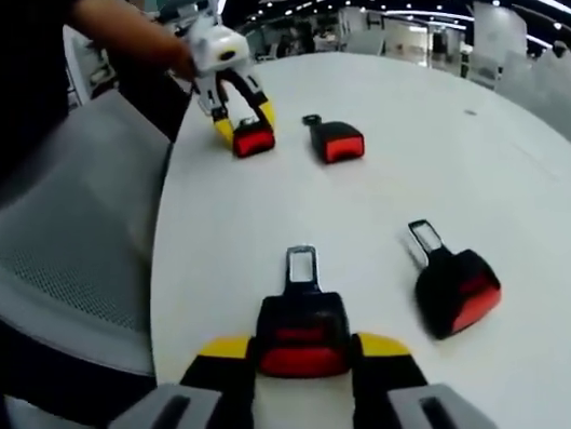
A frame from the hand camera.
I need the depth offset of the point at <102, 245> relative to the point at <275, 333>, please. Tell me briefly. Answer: The point at <102, 245> sits deeper in the scene than the point at <275, 333>, by 6.6 cm.
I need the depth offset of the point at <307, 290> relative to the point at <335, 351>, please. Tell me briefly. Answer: The point at <307, 290> sits deeper in the scene than the point at <335, 351>, by 3.9 cm.
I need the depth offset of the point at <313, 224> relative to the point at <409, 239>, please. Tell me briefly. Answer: The point at <313, 224> sits deeper in the scene than the point at <409, 239>, by 2.8 cm.
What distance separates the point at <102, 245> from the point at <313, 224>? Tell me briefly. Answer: The estimated distance from the point at <313, 224> to the point at <102, 245> is 20.3 cm.
